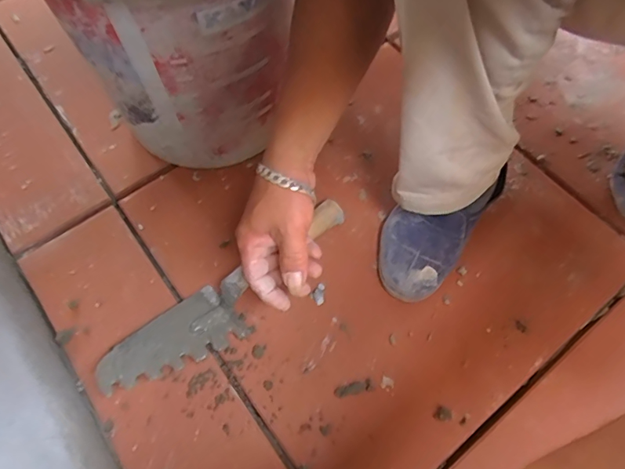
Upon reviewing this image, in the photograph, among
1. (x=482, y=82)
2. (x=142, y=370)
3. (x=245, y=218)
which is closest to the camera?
(x=482, y=82)

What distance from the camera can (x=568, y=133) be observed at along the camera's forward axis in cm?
66.9

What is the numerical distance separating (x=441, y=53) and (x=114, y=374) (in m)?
0.43

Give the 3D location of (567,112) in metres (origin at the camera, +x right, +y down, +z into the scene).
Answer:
(0.396, -0.189, 0.688)

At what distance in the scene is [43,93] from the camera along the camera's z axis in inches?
27.99

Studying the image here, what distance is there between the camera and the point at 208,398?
19.35 inches

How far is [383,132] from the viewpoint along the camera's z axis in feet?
2.22

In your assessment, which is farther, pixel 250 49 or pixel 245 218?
pixel 250 49

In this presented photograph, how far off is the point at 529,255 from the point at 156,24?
507 millimetres

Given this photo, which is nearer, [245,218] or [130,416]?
[245,218]

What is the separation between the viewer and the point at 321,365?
50.7 centimetres

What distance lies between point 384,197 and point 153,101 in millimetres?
316

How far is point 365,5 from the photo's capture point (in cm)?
38.3

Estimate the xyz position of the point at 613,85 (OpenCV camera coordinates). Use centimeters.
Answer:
(49.1, -24.2, 72.2)

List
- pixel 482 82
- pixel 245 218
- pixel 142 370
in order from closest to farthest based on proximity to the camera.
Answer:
pixel 482 82, pixel 245 218, pixel 142 370

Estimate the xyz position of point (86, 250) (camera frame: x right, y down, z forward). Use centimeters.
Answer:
(-29.3, 2.1, 57.4)

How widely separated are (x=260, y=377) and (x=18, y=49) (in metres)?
0.69

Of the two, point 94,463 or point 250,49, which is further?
point 250,49

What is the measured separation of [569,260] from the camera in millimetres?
570

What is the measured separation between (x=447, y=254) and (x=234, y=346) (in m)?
0.27

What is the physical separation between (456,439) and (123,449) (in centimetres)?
35.4

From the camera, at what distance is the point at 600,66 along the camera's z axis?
737 mm

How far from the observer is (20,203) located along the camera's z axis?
0.60m
